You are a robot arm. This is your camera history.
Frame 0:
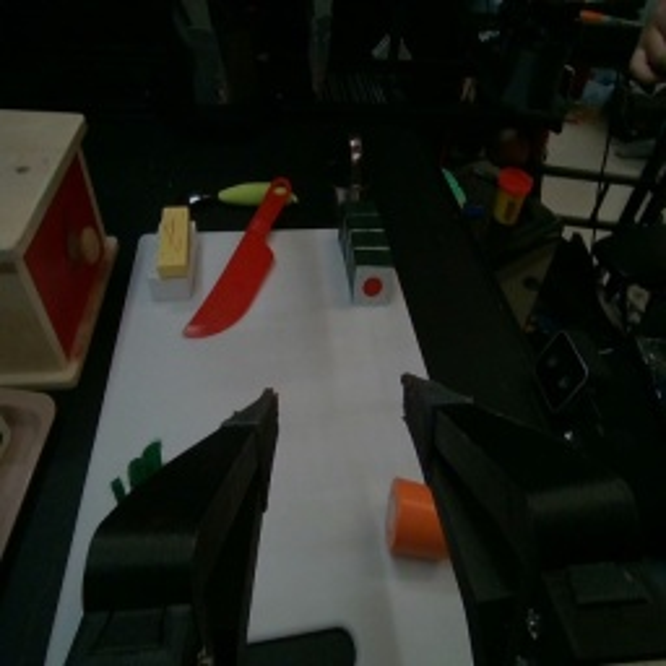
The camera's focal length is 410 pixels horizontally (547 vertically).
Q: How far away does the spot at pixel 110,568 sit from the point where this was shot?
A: The depth is 69 mm.
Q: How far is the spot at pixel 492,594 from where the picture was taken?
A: About 101 mm from the camera.
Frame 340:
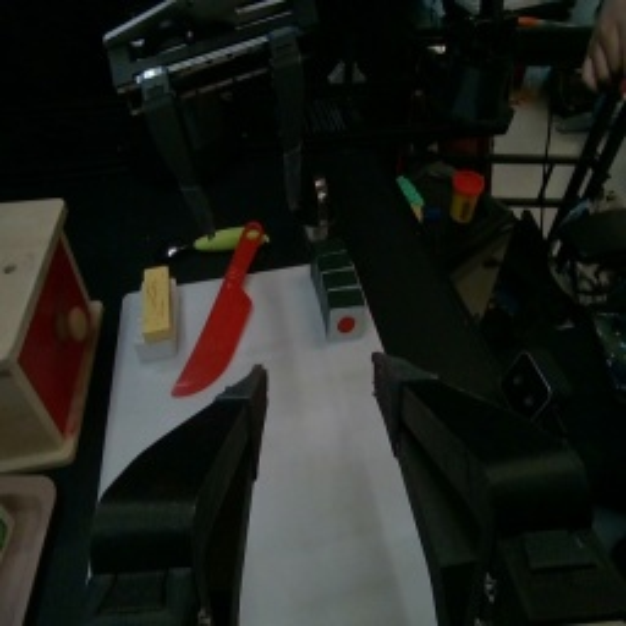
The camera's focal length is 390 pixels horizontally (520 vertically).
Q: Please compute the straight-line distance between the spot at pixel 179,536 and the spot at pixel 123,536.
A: They're about 10 mm apart.
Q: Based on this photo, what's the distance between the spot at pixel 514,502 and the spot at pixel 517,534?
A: That's roughly 5 mm.
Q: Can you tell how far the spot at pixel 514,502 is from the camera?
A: I'd say 71 mm.
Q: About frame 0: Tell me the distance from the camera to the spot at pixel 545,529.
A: About 71 mm.
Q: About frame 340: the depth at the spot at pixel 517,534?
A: Around 72 mm.
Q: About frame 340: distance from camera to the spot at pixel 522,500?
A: It's 71 mm away.
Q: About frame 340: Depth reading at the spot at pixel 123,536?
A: The depth is 69 mm.
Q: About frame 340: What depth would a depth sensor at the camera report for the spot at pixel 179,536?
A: Depth: 69 mm.
